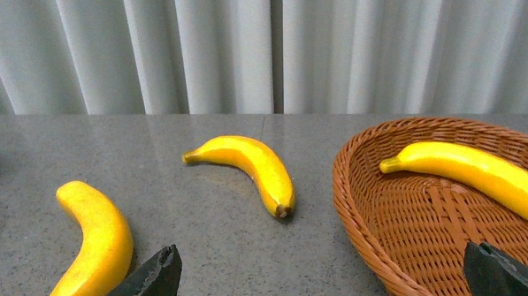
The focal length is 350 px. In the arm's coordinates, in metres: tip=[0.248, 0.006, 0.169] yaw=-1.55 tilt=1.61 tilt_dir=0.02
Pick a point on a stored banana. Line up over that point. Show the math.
Stored banana: pixel (516, 187)
Where the gripper would land: below the picture
Offset right in the picture ~ 0.218 m
Offset up in the picture ~ 0.220 m
Picture right, in the arm's axes = (cos(yaw), sin(yaw)) = (cos(-1.55), sin(-1.55)) = (0.021, -1.000)
Picture up, in the arm's axes = (-sin(yaw), cos(yaw)) = (1.000, 0.021)
Move = offset right * picture right + offset up * picture up = 0.218 * (0.021, -1.000) + 0.220 * (1.000, 0.021) = (0.225, -0.213) m
Target = tip + move = (0.248, 0.006) + (0.225, -0.213) = (0.473, -0.207) m
Distance to move = sqrt(0.225**2 + (-0.213)**2) = 0.310 m
Lined up to begin with (within 0.02 m)? 0.310 >= 0.02, so no
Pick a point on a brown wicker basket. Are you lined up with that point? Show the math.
Brown wicker basket: pixel (409, 223)
Where the gripper would land: below the picture
Offset right in the picture ~ 0.110 m
Offset up in the picture ~ 0.201 m
Picture right, in the arm's axes = (cos(yaw), sin(yaw)) = (cos(-1.55), sin(-1.55)) = (0.021, -1.000)
Picture up, in the arm's axes = (-sin(yaw), cos(yaw)) = (1.000, 0.021)
Move = offset right * picture right + offset up * picture up = 0.110 * (0.021, -1.000) + 0.201 * (1.000, 0.021) = (0.203, -0.106) m
Target = tip + move = (0.248, 0.006) + (0.203, -0.106) = (0.451, -0.100) m
Distance to move = sqrt(0.203**2 + (-0.106)**2) = 0.229 m
Lined up (within 0.02 m)? 0.229 >= 0.02, so no
